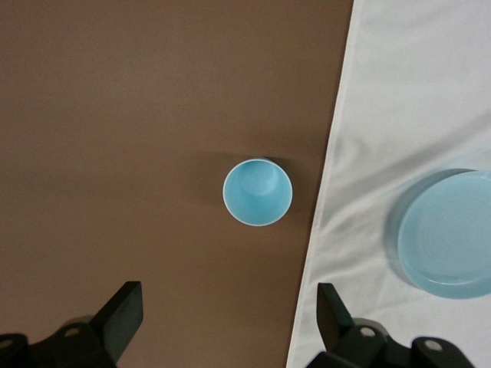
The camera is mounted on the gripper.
The approach-axis offset between the TCP and the blue plate at x=443, y=241 is 250 millimeters.
In gripper coordinates, the offset from the fingertips to the blue cup at x=258, y=191 is 24 millimeters to the right, 35 millimeters up and 253 millimeters forward.
In the photo, the blue plate at x=443, y=241 is found to the right of the gripper.
